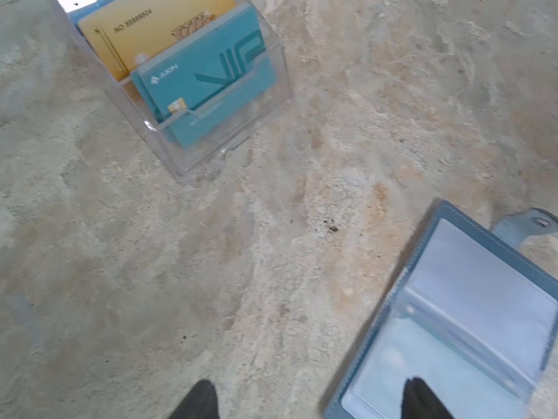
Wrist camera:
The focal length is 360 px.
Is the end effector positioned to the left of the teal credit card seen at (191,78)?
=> No.
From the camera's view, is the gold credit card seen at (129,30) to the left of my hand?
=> Yes.
